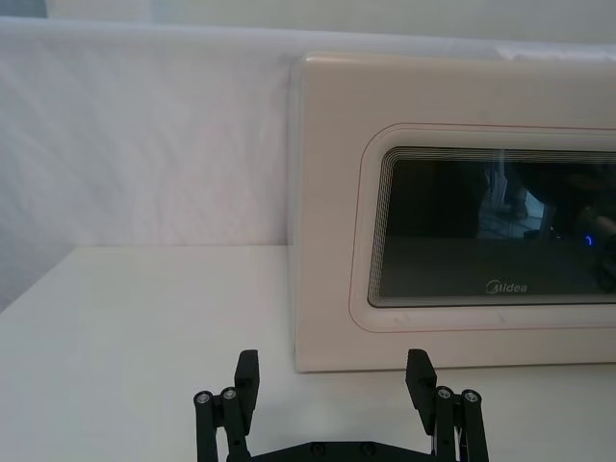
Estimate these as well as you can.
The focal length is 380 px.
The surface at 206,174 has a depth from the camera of 53.5 centimetres.
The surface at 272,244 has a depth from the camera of 58.7 centimetres.
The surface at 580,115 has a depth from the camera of 24.5 centimetres.
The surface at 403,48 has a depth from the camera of 49.5 centimetres.
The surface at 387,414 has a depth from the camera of 29.0 centimetres.
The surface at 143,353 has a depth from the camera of 35.2 centimetres.
